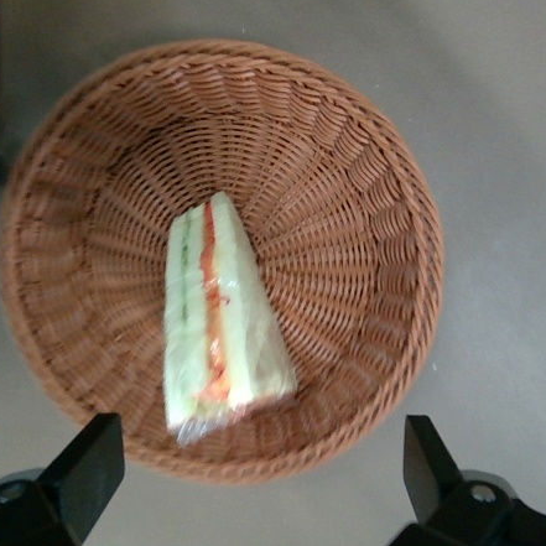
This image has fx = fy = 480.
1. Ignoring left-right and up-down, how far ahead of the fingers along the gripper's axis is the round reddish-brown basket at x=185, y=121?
about 20.1 cm
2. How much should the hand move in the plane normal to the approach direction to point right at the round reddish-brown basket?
left by 7.0 cm, up by 12.4 cm
